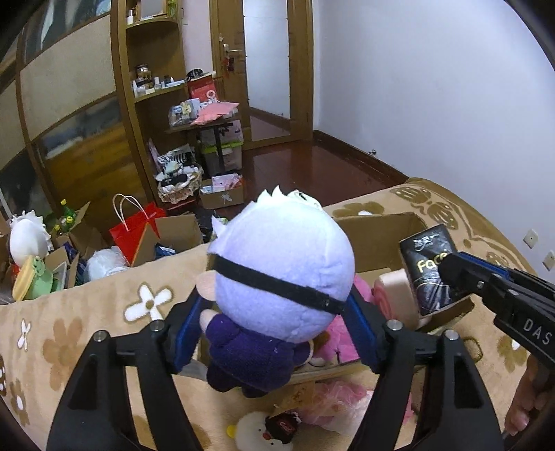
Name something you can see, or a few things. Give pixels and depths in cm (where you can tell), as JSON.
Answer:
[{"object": "pale pink block", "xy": [392, 288], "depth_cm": 21.1}, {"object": "red bag", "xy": [135, 226], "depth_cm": 67.2}, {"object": "open cardboard box", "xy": [378, 222], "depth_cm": 22.7}, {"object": "small white plush", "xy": [257, 434]}, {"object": "plush doll", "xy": [281, 271], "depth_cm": 8.4}]

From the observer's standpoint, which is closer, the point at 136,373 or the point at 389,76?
the point at 136,373

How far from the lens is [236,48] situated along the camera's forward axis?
1226mm

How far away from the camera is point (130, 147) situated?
2.885 feet

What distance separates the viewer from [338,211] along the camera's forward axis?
15.71 inches

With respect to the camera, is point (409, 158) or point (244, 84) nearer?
point (409, 158)

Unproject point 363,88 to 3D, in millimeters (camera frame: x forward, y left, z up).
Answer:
(1288, -676, 1054)

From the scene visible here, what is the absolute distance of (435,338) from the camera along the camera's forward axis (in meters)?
0.063

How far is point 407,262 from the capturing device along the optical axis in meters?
0.138

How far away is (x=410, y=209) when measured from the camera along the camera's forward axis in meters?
0.394

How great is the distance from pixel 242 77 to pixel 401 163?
1387 mm

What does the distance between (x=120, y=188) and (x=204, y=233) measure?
2.252ft

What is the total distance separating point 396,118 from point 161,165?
153.6 cm

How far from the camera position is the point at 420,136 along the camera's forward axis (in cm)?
104.5

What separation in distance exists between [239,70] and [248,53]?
19.8 cm

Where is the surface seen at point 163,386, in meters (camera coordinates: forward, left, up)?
(0.044, 0.034, -0.048)

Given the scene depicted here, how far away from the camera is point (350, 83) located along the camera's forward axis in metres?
1.373

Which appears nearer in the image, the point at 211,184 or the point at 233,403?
the point at 233,403
